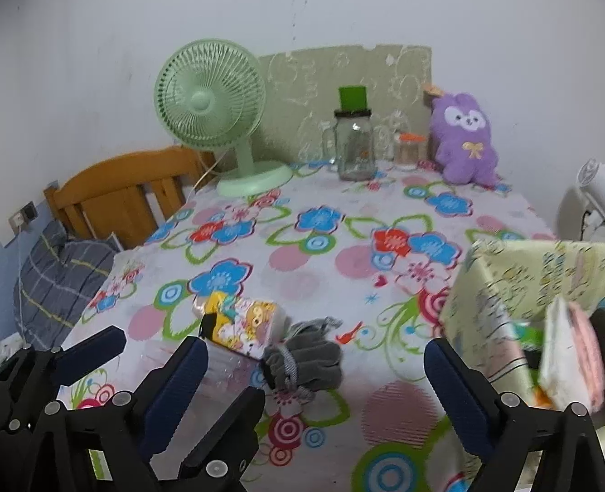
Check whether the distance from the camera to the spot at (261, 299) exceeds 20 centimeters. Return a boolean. true
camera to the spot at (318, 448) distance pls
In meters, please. 0.161
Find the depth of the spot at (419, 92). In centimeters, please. 52.5
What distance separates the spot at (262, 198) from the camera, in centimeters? 53.1
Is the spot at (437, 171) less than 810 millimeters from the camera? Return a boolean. true
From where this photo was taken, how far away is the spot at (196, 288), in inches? 13.0
